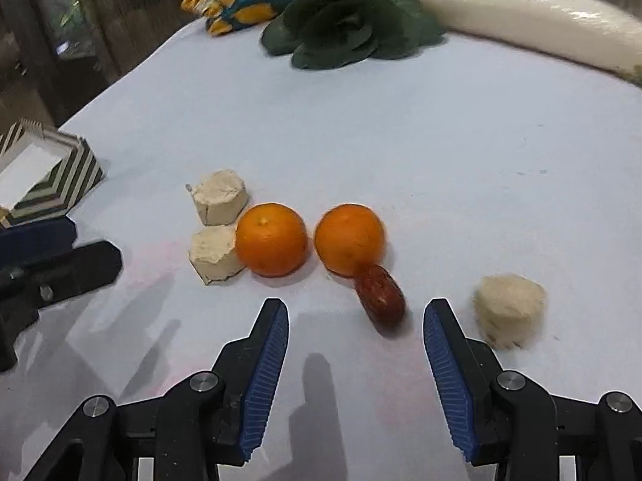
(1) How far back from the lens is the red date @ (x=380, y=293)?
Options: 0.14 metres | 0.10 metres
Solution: 0.14 metres
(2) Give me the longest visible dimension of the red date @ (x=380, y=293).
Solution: 0.03 metres
